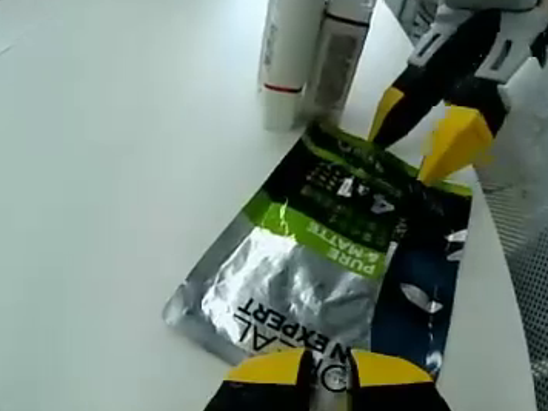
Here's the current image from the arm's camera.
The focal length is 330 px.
**What's the distance from my viewpoint to pixel x=357, y=270? (Unit: inches) Roughly is fine. Digits only.**
6

**Give an estimate of the distance between pixel x=227, y=285 and pixel x=517, y=42. (Unit: inches) Roughly is fine. Digits only.**
8

**Quick one: depth of pixel x=428, y=331? (Unit: inches) Roughly is fine. Digits only.**
5

**Pixel x=205, y=333 — depth? (Unit: inches) Roughly is fine. Digits only.**
5

**Is pixel x=122, y=399 more than 10 in from where the picture was taken?**
nope

**What's the distance to pixel x=476, y=85 from the camera position? (Unit: inches) Roughly is fine. Digits only.**
6

